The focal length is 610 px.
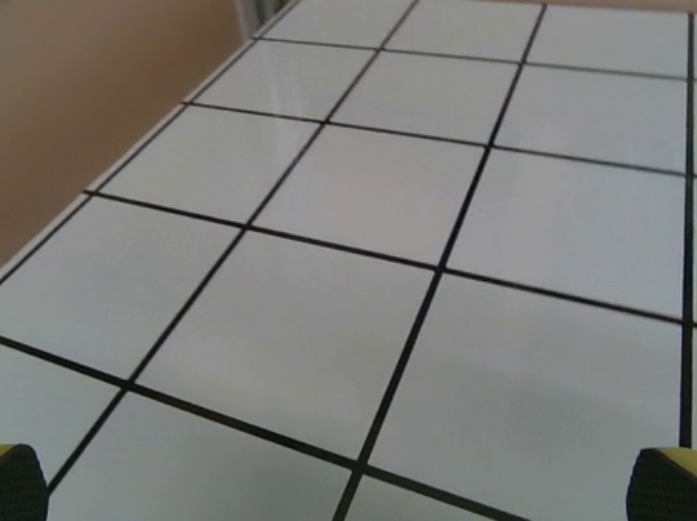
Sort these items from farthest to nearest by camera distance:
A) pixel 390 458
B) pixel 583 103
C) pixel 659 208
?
pixel 583 103
pixel 659 208
pixel 390 458

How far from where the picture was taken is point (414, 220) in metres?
0.301

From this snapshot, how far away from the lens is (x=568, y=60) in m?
0.401

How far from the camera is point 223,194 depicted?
330 mm

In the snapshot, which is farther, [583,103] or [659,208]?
[583,103]

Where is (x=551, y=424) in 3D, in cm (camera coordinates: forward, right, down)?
(21.6, 7.1, 5.8)

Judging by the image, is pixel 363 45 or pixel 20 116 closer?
pixel 20 116

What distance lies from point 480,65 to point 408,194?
14.4cm

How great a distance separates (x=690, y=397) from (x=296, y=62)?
328mm

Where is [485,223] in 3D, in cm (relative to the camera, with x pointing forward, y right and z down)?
(29.6, 6.6, -1.8)

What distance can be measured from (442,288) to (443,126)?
129mm

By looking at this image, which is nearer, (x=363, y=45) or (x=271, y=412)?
(x=271, y=412)

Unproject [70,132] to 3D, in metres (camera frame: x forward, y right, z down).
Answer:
(0.371, -0.174, -0.080)

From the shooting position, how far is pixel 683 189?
0.300 metres

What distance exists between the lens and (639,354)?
0.771 ft

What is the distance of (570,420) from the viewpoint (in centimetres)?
21.7

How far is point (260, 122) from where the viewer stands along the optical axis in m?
0.380

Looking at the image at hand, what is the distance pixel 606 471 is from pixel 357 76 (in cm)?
29.6

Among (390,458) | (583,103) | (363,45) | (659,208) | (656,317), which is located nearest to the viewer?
(390,458)

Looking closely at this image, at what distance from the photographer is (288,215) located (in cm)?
31.2

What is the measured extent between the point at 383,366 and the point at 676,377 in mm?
107

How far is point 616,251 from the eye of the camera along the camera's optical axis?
10.81 inches

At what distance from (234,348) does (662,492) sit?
0.190 meters
